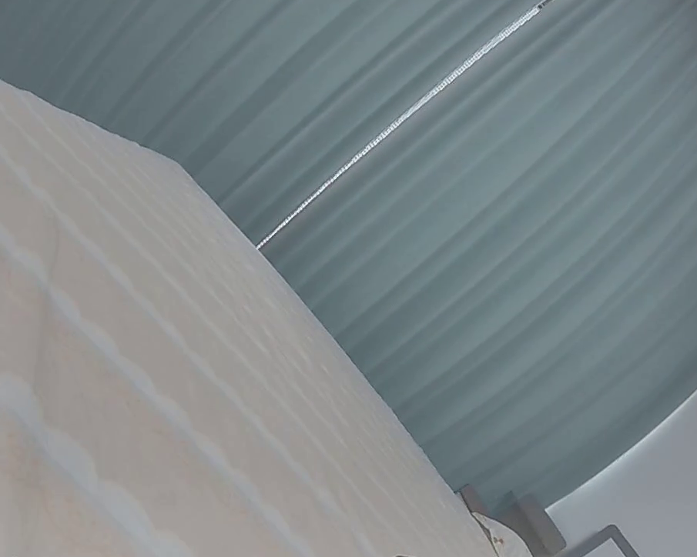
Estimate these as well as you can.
Prompt: The spot at (x=219, y=294) from the spot at (x=380, y=355), distance? (in m) Format: JSON
Response: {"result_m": 1.118}

Prompt: Compared with the spot at (x=517, y=121), is the spot at (x=219, y=294) farther from the camera? Format: JSON
Response: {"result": false}

Prompt: distance camera the spot at (x=380, y=355)
(in m) Format: JSON
Response: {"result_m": 1.499}

Prompt: Tell me the distance between the camera and the spot at (x=120, y=375). (in m) Format: JSON
Response: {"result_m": 0.172}

Prompt: Give the depth of the spot at (x=91, y=391) relative to the camera. (in m) Format: JSON
Response: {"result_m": 0.143}

Prompt: Pick the nearer of the spot at (x=219, y=509) and the spot at (x=351, y=253). Format: JSON
Response: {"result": "spot at (x=219, y=509)"}

Prompt: The spot at (x=219, y=509) is how far from the spot at (x=91, y=391)? (in m) Format: JSON
Response: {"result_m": 0.086}

